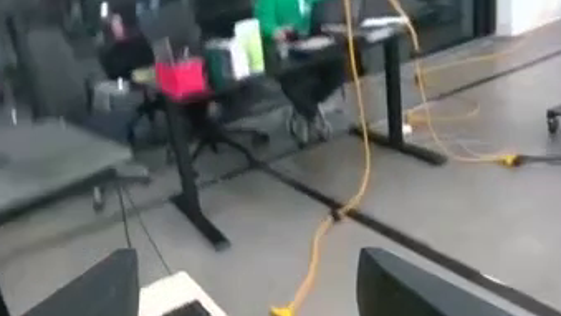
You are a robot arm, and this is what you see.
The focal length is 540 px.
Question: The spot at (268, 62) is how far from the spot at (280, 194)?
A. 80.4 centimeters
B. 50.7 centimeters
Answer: A

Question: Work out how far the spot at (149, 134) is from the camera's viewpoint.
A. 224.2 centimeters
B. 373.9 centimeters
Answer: B

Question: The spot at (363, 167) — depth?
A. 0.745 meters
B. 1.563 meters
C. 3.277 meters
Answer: C

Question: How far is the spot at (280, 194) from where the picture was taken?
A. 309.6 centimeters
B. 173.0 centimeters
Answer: A

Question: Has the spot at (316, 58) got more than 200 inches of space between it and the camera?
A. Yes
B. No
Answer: B

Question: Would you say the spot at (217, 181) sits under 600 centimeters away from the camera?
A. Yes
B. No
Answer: A

